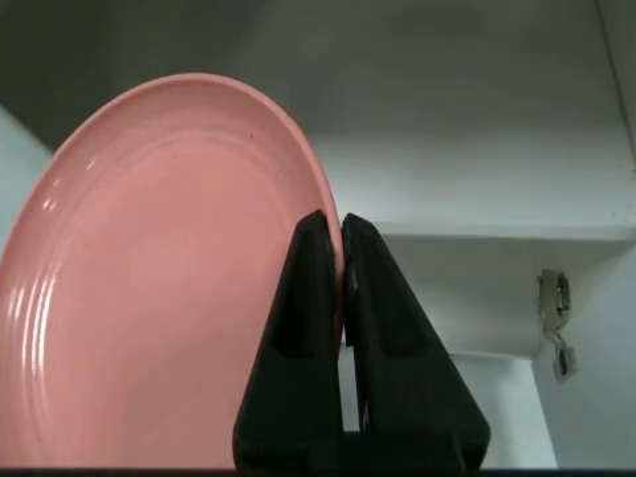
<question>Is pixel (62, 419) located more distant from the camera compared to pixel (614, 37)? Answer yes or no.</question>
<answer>no</answer>
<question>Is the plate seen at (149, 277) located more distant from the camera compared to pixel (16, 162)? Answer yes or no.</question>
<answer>no</answer>
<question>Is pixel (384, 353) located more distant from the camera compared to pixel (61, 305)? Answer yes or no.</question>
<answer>no</answer>
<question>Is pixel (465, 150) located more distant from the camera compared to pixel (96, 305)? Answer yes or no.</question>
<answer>yes</answer>
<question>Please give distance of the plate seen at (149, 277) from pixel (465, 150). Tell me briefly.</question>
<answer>~9.4 inches</answer>
